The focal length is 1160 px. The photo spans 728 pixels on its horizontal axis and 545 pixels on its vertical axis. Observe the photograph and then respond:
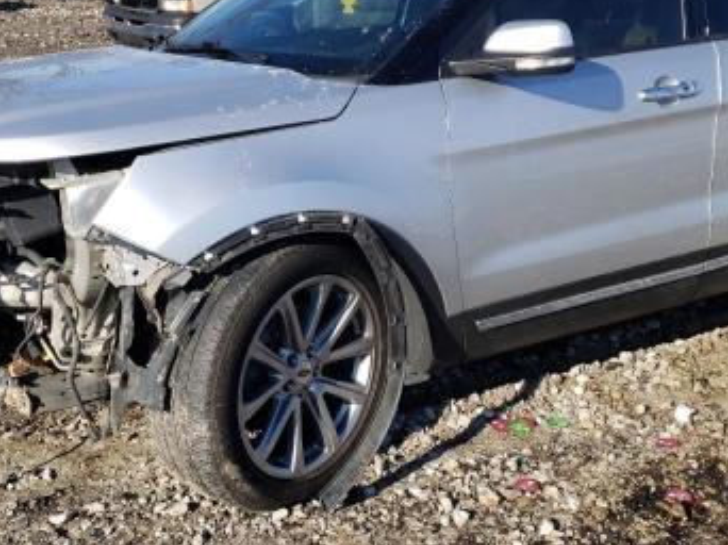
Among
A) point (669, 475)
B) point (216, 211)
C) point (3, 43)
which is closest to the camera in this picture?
point (216, 211)

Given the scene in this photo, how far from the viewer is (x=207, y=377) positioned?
332cm

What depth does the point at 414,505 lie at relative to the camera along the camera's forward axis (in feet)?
12.3

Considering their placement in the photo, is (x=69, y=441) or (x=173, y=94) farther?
(x=69, y=441)

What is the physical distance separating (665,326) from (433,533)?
6.99ft

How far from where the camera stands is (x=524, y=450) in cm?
411

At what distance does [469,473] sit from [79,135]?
1.71 meters

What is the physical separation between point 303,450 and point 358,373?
0.29 metres

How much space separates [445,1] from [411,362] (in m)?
1.21

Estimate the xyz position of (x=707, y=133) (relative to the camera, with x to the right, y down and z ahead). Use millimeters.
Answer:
(1287, -521, 4259)

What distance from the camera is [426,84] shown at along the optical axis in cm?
367

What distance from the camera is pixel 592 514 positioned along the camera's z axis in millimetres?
3703

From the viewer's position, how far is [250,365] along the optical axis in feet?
11.4

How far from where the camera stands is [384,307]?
3.66 meters

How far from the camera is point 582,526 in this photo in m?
3.63

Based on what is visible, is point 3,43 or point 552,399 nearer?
point 552,399

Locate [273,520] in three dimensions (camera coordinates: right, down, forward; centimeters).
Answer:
(-28, 76, 365)

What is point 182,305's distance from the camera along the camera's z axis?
10.9 ft

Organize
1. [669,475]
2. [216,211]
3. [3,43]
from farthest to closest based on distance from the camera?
1. [3,43]
2. [669,475]
3. [216,211]

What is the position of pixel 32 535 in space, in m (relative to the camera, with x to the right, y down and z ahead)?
(-0.98, 0.78, 3.57)

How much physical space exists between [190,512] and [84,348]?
2.08ft

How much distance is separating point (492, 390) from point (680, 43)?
152cm

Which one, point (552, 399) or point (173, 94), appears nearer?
point (173, 94)
